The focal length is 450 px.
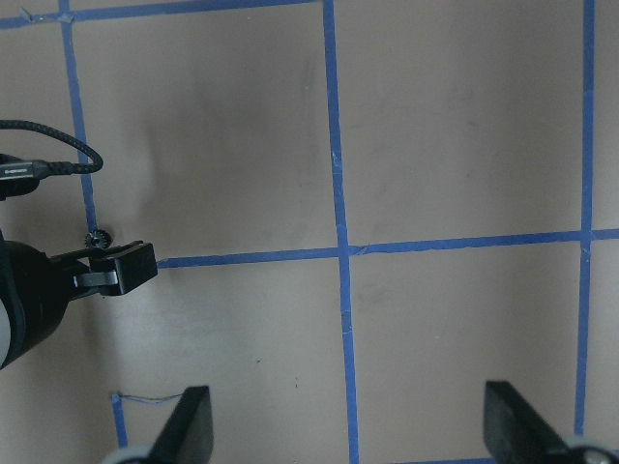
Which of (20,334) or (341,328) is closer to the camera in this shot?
(20,334)

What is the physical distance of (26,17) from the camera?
416 mm

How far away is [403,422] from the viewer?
1.559ft

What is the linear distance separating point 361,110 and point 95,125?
255mm

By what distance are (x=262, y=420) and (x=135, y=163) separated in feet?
0.964

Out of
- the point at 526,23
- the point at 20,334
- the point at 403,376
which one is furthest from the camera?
the point at 403,376

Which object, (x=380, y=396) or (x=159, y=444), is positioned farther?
(x=380, y=396)

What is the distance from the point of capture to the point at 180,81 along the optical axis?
42.3cm

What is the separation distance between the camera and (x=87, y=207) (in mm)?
443

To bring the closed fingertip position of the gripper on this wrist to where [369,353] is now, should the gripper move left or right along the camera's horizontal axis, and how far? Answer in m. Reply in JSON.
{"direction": "right", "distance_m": 0.048}

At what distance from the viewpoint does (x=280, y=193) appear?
1.439ft

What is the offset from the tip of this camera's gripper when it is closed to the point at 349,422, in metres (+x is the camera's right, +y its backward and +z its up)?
(0.029, -0.316, -0.145)

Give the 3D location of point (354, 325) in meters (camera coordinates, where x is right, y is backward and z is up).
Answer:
(0.044, -0.459, -0.095)

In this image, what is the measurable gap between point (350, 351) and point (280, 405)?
0.095m

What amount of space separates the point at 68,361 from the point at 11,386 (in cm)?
7.1

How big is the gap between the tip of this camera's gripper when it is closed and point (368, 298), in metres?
0.298

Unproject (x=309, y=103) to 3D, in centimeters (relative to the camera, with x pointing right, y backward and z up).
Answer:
(-0.2, -42.5, 12.1)

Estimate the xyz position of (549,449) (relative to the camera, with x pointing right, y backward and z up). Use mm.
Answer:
(58, -109, -53)

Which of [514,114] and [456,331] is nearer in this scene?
[514,114]

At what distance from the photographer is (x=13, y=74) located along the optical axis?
1.392ft

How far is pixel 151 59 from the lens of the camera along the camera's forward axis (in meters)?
0.421

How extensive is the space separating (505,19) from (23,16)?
446 mm

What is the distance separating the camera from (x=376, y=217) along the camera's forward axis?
0.441 m

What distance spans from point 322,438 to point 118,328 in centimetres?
24.3

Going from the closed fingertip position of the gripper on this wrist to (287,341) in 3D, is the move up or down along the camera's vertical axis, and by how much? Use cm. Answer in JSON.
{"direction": "down", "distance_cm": 5.5}

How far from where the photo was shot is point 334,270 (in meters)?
0.450

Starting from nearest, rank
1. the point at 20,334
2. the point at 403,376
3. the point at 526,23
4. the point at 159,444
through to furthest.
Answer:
the point at 159,444 < the point at 20,334 < the point at 526,23 < the point at 403,376
